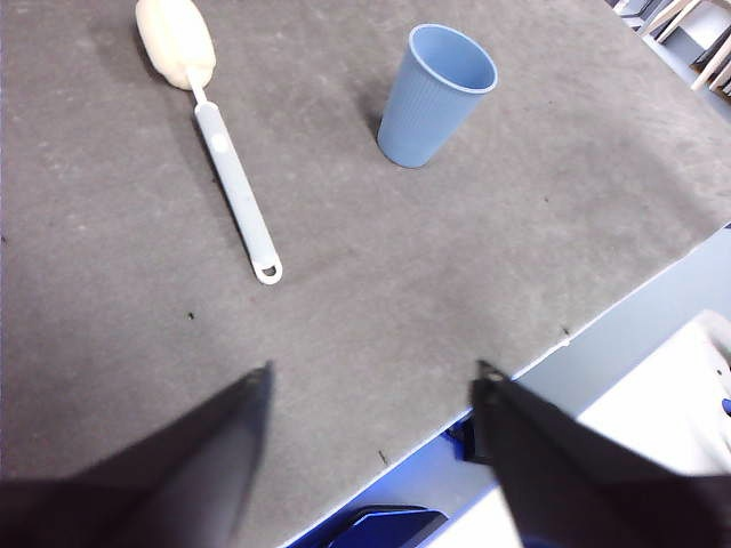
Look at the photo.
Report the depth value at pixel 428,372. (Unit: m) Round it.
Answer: 0.39 m
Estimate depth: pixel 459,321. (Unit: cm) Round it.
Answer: 43 cm
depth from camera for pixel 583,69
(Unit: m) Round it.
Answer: 0.77 m
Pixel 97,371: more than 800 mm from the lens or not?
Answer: no
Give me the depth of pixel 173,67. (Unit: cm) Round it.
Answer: 43 cm
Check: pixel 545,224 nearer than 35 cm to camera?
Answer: no
